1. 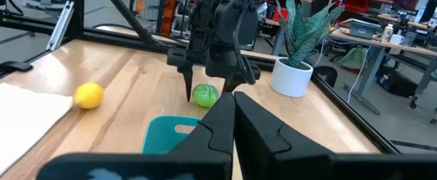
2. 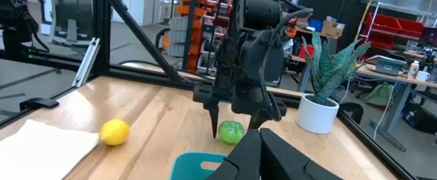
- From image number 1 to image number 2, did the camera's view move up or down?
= up
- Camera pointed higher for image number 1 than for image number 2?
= no
